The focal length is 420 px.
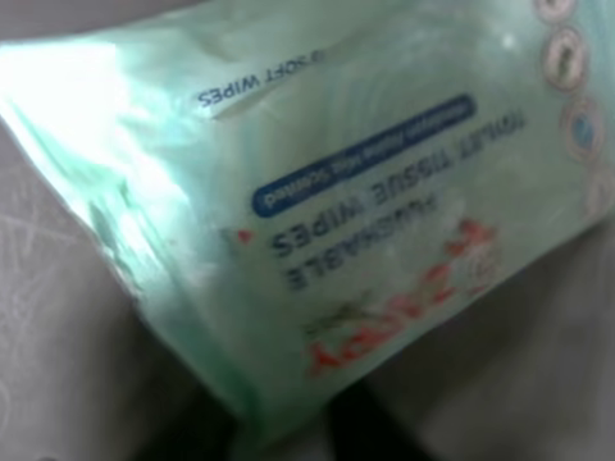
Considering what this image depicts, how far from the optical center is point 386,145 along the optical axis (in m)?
0.07

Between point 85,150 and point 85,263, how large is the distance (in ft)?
0.09

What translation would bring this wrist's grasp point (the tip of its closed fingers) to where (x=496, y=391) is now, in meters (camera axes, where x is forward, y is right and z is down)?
(0.035, 0.064, 0.015)

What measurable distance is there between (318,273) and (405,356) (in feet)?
0.19

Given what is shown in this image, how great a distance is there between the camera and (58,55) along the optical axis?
0.06 m

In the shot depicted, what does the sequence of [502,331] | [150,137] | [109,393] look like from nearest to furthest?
[150,137] < [109,393] < [502,331]

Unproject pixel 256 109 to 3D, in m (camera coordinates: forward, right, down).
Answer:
(0.064, -0.008, -0.019)

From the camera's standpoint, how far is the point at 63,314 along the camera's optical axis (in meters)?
0.08

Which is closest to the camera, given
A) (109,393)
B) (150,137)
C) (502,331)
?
(150,137)

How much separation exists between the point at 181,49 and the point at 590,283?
139 millimetres

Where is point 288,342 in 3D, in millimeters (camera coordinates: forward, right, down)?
(71, -3, 19)

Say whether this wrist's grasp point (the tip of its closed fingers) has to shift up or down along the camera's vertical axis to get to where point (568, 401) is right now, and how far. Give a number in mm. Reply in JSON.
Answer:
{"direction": "down", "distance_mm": 24}

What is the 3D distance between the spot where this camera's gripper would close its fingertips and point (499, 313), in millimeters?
70

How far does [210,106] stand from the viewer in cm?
6.3

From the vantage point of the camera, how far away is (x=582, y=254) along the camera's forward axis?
0.435 ft

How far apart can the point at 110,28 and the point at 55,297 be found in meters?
0.05

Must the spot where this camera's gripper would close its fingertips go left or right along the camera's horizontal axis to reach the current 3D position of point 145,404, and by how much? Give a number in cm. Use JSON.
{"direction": "left", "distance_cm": 2.9}

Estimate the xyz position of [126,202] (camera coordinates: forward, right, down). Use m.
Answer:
(0.063, -0.028, -0.004)

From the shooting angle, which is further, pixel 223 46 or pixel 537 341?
pixel 537 341

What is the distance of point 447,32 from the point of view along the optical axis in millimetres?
77

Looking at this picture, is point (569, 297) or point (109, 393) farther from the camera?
point (569, 297)

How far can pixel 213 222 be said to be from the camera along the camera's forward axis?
0.06 meters

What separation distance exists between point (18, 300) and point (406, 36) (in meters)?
0.09

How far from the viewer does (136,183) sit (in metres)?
0.06

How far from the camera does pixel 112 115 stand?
6.2 cm

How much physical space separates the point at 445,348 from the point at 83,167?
10.2cm
